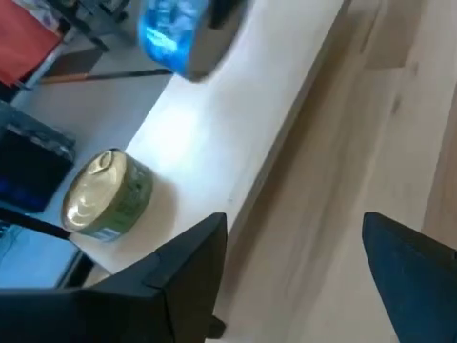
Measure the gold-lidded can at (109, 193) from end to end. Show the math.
Real size ~ 7.9 cm
Endpoints: (85, 234), (131, 157)
Apparent size = sqrt((131 - 85)**2 + (234 - 157)**2) = 90 px
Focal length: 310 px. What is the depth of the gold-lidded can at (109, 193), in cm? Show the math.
Depth = focal length * real size / apparent size = 310 * 7.9 / 90 = 27.2 cm
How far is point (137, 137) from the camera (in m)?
0.356
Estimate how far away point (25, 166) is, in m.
2.278
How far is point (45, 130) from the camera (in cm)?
252.2
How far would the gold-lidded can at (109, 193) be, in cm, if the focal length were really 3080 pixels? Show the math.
Depth = focal length * real size / apparent size = 3080 * 7.9 / 90 = 270.4 cm
